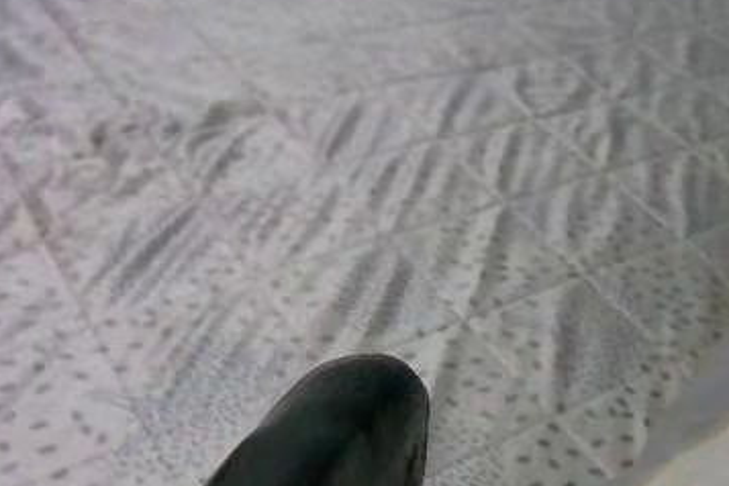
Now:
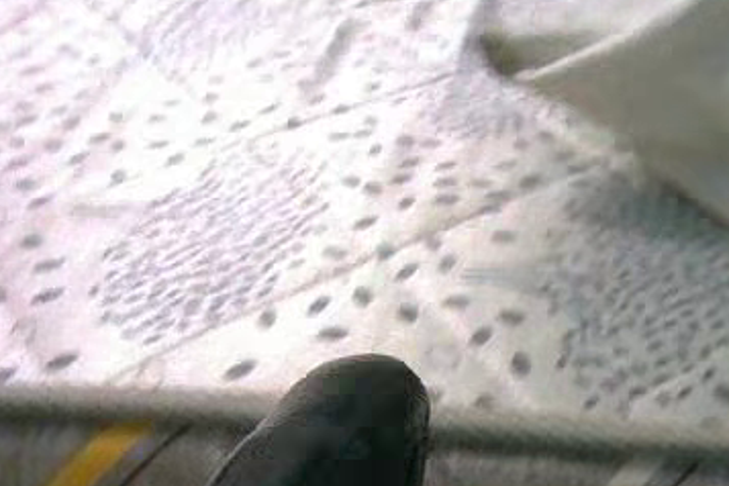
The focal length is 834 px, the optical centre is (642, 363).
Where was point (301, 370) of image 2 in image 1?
out of view
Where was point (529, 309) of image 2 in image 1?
out of view
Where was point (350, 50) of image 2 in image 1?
hidden
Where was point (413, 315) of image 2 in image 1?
out of view
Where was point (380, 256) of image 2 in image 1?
out of view
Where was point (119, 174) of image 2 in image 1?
out of view
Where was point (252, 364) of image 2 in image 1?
out of view
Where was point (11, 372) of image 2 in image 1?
out of view
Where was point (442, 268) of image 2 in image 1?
out of view
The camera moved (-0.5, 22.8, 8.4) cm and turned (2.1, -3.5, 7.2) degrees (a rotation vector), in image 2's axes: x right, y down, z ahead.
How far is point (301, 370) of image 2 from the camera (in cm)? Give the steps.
Match in image 1: out of view, so can't triangulate
Estimated depth ≈ 23.7 cm
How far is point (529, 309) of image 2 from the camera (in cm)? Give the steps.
Match in image 1: out of view, so can't triangulate
Estimated depth ≈ 26.0 cm
